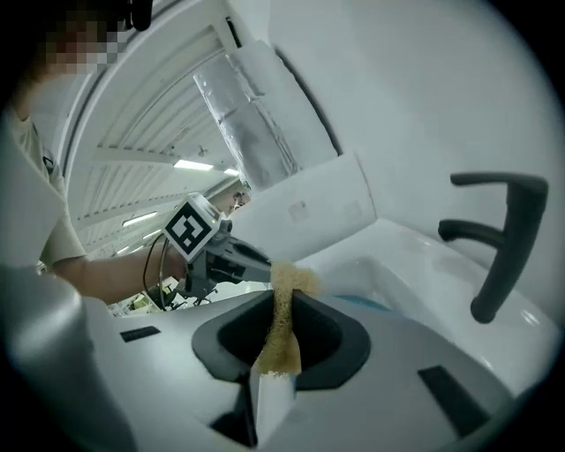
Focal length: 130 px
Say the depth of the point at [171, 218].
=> 0.146 m.
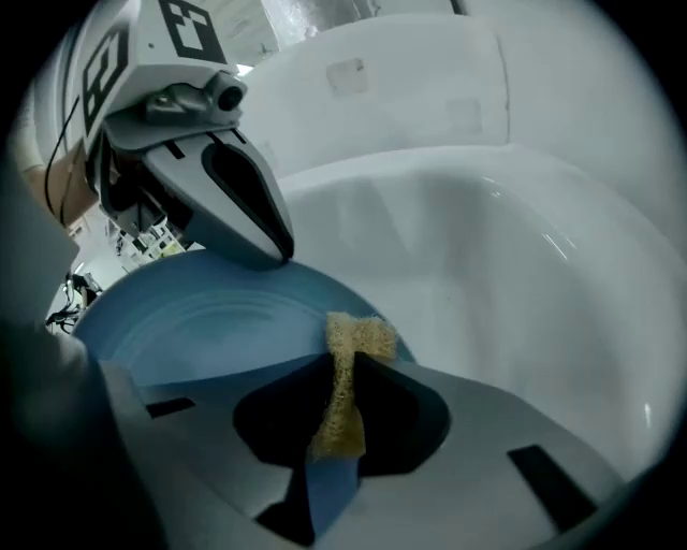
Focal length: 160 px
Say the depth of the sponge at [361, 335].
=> 0.123 m.
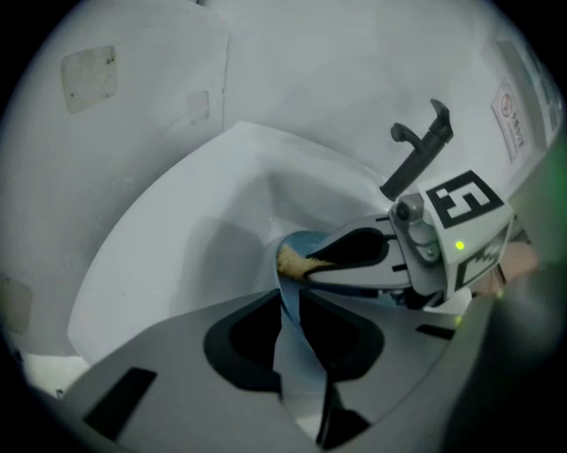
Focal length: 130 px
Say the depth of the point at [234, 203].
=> 0.141 m.
